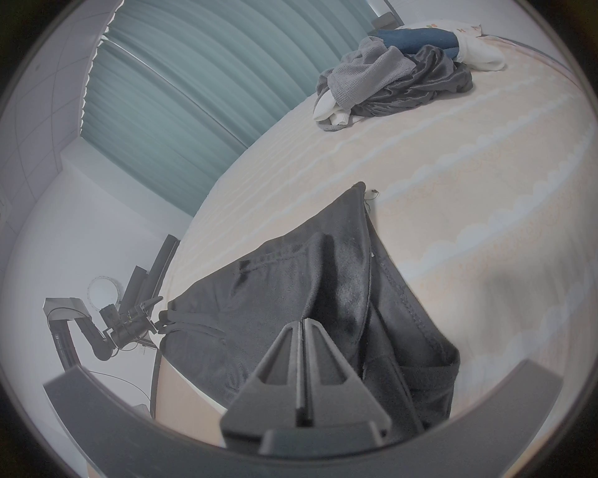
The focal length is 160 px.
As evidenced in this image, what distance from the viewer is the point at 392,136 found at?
17.6 centimetres

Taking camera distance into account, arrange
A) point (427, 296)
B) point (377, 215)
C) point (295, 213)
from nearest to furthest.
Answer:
point (427, 296), point (377, 215), point (295, 213)

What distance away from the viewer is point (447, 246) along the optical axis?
8.7 cm

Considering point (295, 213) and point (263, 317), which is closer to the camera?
point (263, 317)

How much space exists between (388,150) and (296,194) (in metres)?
0.148

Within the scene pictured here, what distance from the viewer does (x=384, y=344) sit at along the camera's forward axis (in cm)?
7.8

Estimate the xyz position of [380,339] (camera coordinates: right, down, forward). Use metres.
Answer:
(0.049, 0.059, 0.081)

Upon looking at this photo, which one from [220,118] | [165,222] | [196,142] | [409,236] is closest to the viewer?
[409,236]

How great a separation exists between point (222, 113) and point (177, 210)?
1733mm

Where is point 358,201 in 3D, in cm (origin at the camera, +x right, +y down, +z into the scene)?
(5.5, -3.4, 13.9)

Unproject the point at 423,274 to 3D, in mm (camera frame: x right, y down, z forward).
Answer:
(84, 24, 91)

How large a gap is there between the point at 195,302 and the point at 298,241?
0.904ft

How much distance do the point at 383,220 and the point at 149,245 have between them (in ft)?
9.186

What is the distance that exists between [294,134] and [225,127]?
1335 mm

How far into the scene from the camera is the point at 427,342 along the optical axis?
6.7 cm

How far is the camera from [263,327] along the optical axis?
14.7 cm

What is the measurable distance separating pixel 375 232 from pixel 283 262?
10.0cm

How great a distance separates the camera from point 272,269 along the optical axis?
0.185m

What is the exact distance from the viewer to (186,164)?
1.626 meters

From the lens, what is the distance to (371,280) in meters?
0.110

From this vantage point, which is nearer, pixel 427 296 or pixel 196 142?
pixel 427 296

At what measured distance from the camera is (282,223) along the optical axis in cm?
23.8
